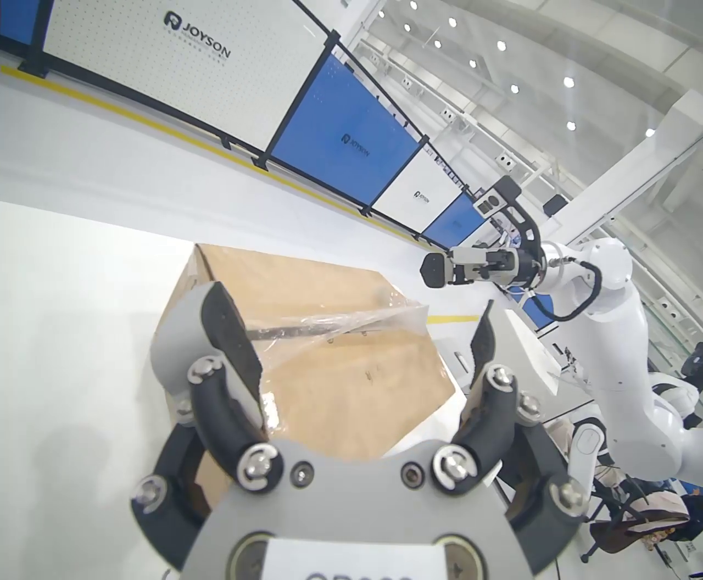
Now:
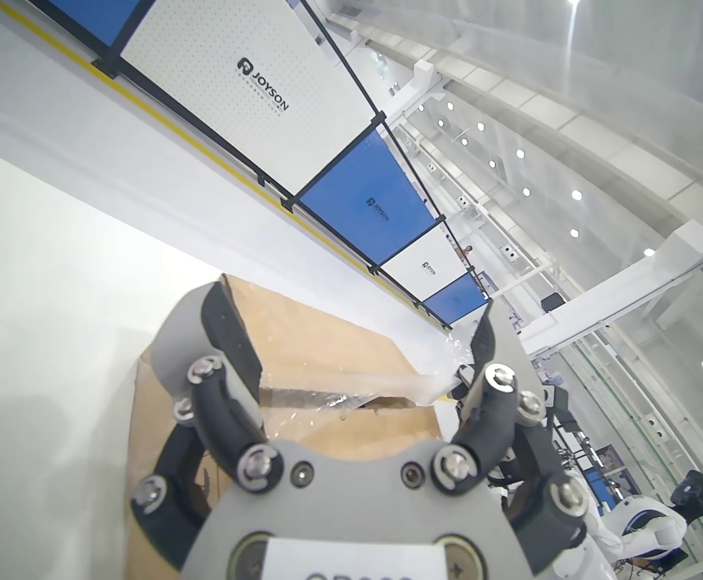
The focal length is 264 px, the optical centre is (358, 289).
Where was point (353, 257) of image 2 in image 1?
[342, 203]
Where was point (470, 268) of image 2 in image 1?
[464, 187]
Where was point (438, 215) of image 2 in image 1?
[421, 137]
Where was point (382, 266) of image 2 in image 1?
[373, 205]
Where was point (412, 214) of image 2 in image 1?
[394, 142]
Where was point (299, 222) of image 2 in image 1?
[276, 179]
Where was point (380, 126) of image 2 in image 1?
[336, 49]
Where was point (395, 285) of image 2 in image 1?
[392, 222]
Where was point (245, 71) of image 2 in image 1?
[174, 26]
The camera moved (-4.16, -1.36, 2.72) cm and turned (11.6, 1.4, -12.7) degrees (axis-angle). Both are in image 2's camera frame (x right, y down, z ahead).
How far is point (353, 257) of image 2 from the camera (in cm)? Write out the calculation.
In image 1: (342, 203)
Lens distortion: small
Without the rotation = (342, 203) rotated by (-11.6, -1.4, 12.7) degrees = (349, 257)
Parallax in x = 349 - 353 = -4 px, too small to triangulate
Depth by eye ~ 319.0 cm
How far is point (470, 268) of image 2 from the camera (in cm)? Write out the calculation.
In image 1: (464, 187)
Lens distortion: small
Without the rotation = (464, 187) rotated by (-11.6, -1.4, 12.7) degrees = (465, 268)
Parallax in x = 465 - 470 = -5 px, too small to triangulate
Depth by eye ~ 393.3 cm
